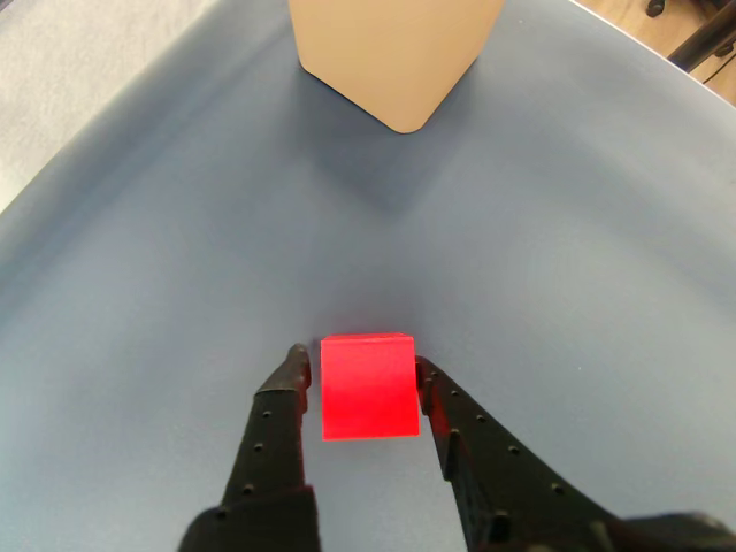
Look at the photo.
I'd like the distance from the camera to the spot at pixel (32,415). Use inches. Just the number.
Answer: 5.5
